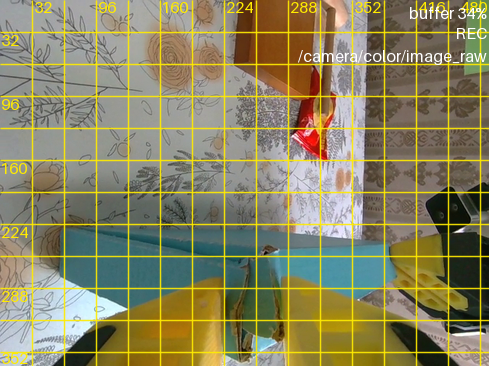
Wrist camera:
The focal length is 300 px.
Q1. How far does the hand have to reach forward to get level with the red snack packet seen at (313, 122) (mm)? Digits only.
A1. 302

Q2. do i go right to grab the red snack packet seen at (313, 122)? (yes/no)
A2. Yes

